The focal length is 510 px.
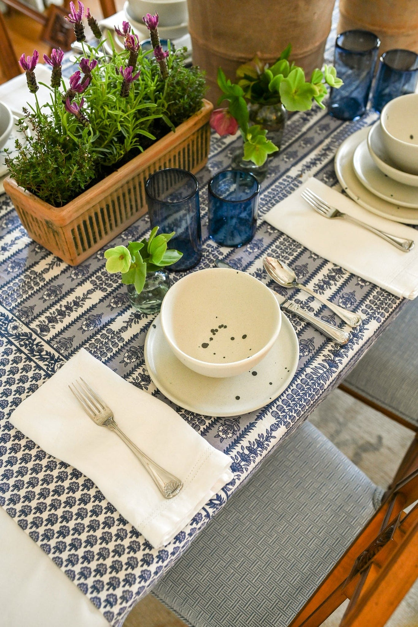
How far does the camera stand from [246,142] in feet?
3.17

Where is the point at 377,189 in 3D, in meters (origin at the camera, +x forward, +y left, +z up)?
(0.99, -0.33, 0.24)

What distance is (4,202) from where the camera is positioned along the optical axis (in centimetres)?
100

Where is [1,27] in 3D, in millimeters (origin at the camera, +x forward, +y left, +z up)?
(1642, 669, 921)

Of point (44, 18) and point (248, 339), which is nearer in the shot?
point (248, 339)

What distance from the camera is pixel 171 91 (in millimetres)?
911

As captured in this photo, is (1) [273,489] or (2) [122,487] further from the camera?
(1) [273,489]

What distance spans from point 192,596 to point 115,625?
11.7 inches

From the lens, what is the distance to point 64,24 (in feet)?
7.95

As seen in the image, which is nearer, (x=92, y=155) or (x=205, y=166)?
(x=92, y=155)

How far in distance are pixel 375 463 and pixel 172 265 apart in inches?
38.6

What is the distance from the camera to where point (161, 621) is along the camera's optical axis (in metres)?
1.22

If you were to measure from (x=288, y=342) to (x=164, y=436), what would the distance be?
0.78 ft

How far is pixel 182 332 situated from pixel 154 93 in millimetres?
439

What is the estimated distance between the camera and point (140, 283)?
0.74 meters

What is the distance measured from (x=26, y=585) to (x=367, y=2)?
132 cm

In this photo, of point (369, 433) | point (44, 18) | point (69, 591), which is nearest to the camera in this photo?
point (69, 591)

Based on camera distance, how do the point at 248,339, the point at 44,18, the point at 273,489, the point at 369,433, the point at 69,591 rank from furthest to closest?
the point at 44,18 > the point at 369,433 > the point at 273,489 > the point at 248,339 > the point at 69,591

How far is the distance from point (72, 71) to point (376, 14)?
2.39 ft

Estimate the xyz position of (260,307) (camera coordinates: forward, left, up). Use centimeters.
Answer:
(77, -8, 1)

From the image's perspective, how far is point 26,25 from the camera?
2980 mm

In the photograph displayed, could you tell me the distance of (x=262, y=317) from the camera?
77 cm

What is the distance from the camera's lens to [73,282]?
885 millimetres
